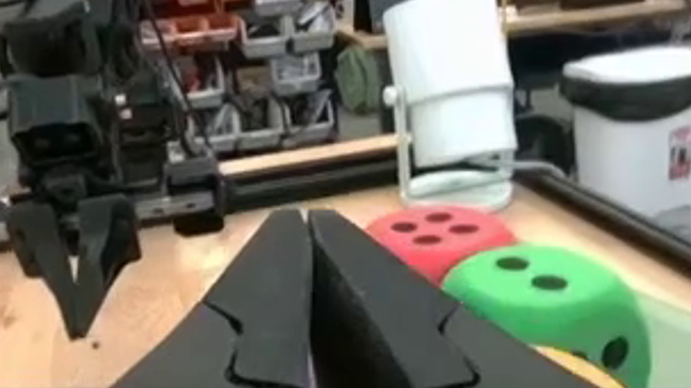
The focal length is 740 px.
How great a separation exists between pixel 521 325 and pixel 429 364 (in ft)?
1.030

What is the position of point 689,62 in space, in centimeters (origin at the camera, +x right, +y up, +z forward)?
(104.0, 41.0, 242.2)

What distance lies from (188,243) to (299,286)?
623 millimetres

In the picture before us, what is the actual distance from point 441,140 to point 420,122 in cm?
2.4

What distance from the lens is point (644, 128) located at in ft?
7.644

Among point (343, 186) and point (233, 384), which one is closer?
point (233, 384)

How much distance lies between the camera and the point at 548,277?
1.286 feet

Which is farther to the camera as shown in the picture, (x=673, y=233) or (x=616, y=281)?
(x=673, y=233)

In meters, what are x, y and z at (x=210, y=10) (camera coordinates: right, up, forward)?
(-0.432, 0.589, 2.313)

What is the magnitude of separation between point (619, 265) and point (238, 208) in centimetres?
35.1

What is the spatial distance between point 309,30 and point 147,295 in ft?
6.052

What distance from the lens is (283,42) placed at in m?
2.319

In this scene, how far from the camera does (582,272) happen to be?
392mm

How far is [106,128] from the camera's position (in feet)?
1.394

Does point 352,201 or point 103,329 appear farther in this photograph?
point 352,201

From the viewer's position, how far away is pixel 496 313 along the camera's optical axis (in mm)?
375

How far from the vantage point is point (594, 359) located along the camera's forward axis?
1.238 feet

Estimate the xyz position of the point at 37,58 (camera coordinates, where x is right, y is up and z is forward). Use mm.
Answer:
(-184, 80, 418)

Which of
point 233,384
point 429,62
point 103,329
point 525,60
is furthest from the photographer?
point 525,60

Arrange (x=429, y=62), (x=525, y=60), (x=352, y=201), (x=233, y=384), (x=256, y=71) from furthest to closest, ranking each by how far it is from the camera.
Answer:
(x=525, y=60), (x=256, y=71), (x=352, y=201), (x=429, y=62), (x=233, y=384)

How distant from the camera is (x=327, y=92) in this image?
7.868 feet

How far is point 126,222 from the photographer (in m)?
0.426

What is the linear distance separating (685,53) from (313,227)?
2666mm
